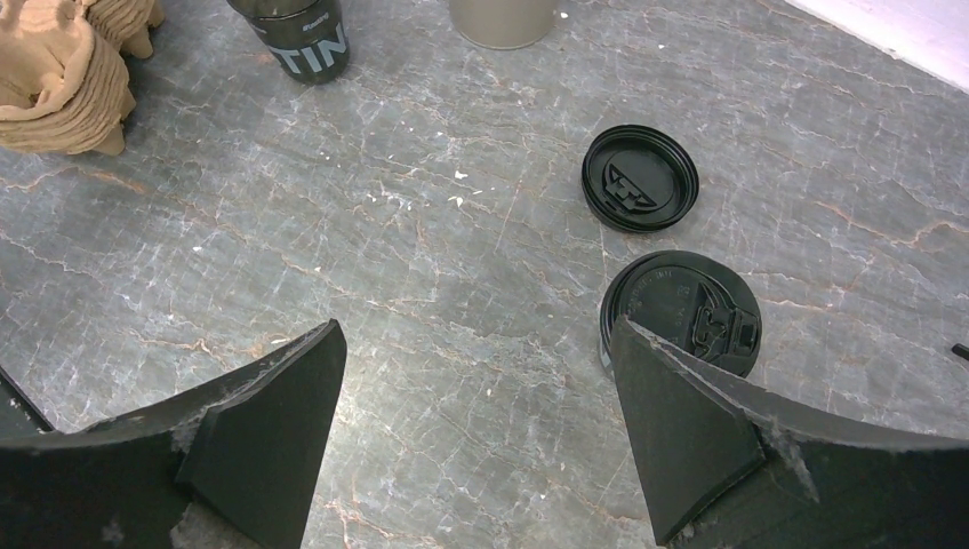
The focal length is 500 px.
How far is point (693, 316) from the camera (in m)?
0.276
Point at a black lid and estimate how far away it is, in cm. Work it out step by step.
Position in the image: (640, 180)
Endpoints: (583, 179), (697, 179)
Apparent size = 697 - 583 = 114 px
Actual size ≈ 9.3 cm
Depth = focal length · actual size / apparent size = 500 · 9.3 / 114 = 40.8 cm
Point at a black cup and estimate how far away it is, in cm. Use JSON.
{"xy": [297, 25], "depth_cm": 37.8}
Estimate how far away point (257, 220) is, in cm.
41.6
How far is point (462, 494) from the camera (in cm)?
34.2
